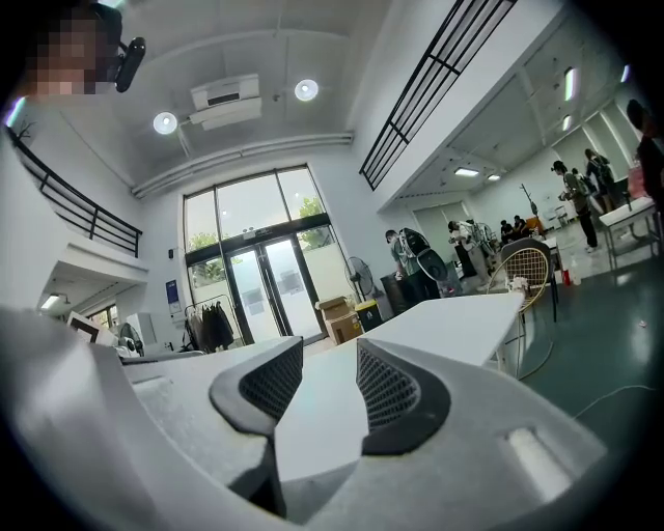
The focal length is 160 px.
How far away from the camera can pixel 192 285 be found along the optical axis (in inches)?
110.85

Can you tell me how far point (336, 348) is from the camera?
0.74 meters

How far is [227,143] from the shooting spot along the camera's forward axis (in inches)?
120.44

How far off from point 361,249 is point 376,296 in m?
1.05

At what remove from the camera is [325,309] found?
2.82 m

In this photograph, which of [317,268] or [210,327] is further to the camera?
[317,268]

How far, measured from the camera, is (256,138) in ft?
10.80

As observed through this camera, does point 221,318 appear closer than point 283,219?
Yes

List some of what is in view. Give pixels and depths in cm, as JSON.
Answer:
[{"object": "tabletop", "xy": [457, 317], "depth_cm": 50.3}]

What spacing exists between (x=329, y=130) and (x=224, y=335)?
5.55 meters

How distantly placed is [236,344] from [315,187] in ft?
13.47

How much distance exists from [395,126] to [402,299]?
331.5 cm

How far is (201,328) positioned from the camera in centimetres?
223.6

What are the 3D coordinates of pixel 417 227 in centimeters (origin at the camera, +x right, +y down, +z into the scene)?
(238.9, -96.9, 386.0)

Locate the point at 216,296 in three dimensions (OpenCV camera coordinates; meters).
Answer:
(-2.389, 0.693, 2.885)

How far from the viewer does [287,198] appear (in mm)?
3716

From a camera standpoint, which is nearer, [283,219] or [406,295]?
[406,295]

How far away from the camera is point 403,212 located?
3.88m
